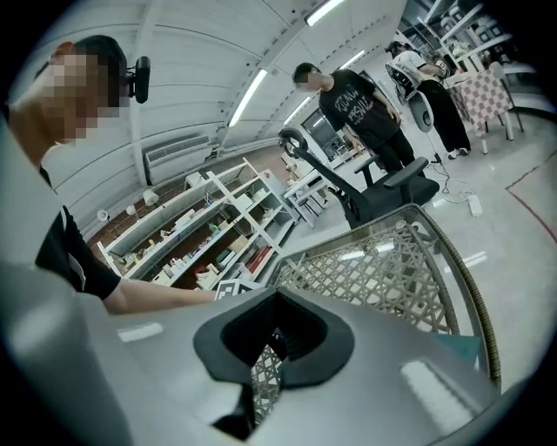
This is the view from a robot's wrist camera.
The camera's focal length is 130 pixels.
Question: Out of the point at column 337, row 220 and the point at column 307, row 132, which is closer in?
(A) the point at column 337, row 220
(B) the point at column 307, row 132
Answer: A

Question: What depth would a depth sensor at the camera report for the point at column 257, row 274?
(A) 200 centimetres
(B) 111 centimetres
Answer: A

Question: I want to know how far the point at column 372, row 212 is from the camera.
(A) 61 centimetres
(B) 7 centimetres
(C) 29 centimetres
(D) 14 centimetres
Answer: A

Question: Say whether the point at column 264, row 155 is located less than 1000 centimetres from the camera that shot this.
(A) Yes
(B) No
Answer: A

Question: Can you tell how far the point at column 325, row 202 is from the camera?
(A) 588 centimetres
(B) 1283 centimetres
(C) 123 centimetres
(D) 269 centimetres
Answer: D

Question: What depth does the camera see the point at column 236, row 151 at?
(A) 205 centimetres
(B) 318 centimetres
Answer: B

